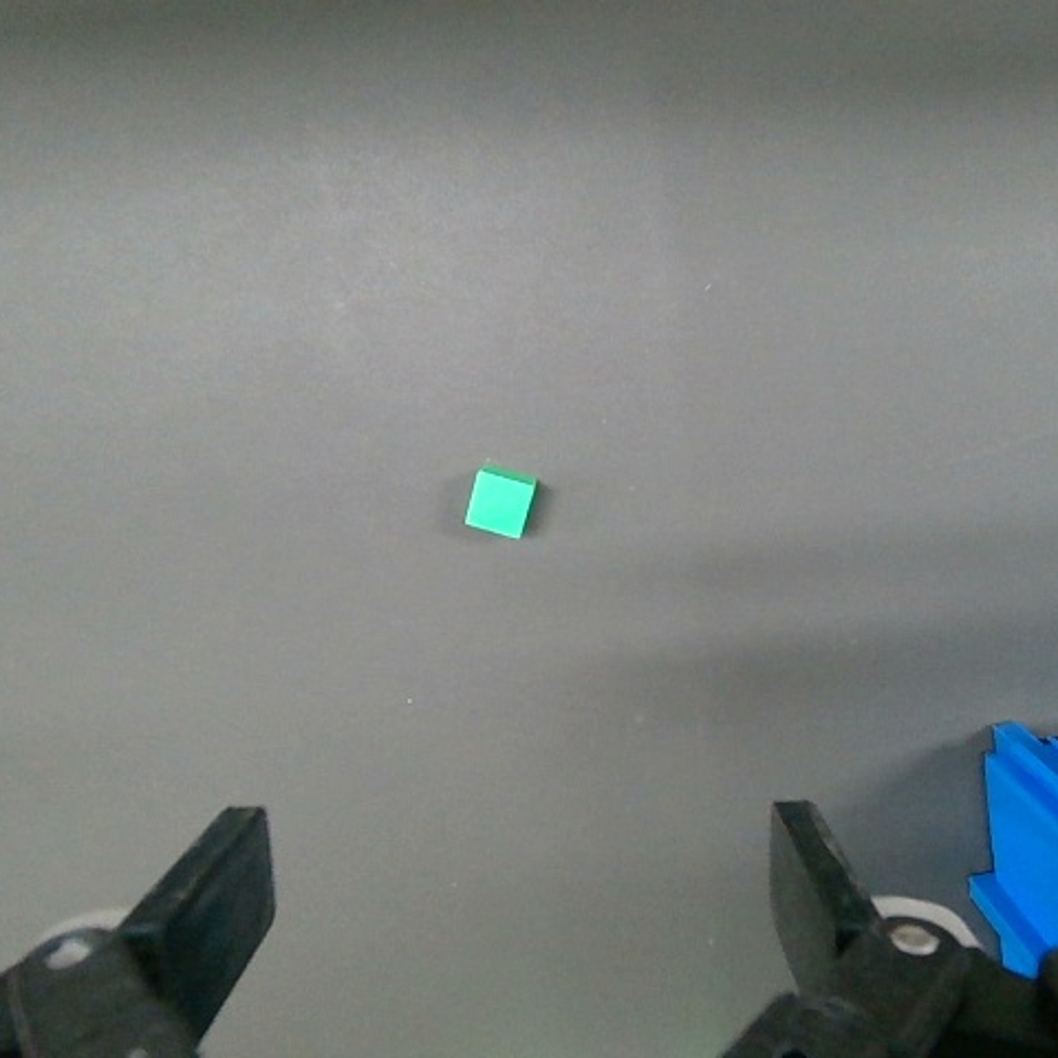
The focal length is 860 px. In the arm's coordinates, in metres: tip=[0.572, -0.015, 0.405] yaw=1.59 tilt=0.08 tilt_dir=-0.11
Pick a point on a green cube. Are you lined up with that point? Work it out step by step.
Green cube: pixel (499, 505)
Going straight down, the gripper lands at: (568, 529)
Error right in the image ≈ -0.045 m
Error up in the image ≈ 0.018 m
Image right, in the arm's axes = (cos(yaw), sin(yaw)) = (cos(1.59), sin(1.59)) = (-0.019, 1.000)
Image up, in the arm's axes = (-sin(yaw), cos(yaw)) = (-1.000, -0.019)
Move = error right × image right + error up × image up = -0.045 × (-0.019, 1.000) + 0.018 × (-1.000, -0.019) = (-0.017, -0.045) m
Target = tip + move = (0.572, -0.015) + (-0.017, -0.045) = (0.555, -0.060) m
Distance to move = √((-0.017)² + (-0.045)²) = 0.048 m
Lined up (within 0.02 m)? 0.048 ≥ 0.02, so no
